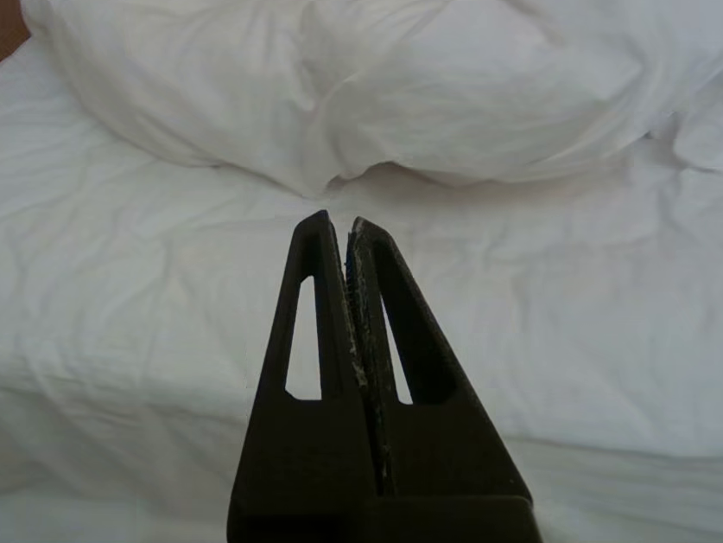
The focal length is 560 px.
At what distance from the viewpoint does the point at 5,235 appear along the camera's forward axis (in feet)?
1.510

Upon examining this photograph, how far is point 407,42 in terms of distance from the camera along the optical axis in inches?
15.16

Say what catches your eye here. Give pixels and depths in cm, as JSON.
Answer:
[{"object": "duvet", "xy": [354, 75], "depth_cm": 40.5}]

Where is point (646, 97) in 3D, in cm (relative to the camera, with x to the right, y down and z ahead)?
(21.7, -13.4, 44.9)

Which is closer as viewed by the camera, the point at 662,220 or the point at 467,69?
the point at 467,69

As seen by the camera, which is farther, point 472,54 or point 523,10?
point 523,10

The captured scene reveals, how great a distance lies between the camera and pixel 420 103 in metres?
0.393

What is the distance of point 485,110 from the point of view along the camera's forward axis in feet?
1.285

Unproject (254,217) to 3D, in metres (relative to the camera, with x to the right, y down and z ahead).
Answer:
(-0.099, -0.049, 0.505)

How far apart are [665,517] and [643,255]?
206mm

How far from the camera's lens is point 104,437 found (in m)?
0.438

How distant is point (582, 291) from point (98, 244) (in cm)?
40.4

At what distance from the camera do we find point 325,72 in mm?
442

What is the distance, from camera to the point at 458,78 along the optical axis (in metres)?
0.384

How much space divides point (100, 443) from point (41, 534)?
176mm

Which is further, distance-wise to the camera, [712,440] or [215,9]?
[215,9]

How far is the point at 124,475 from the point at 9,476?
126 millimetres

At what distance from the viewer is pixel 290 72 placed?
473mm
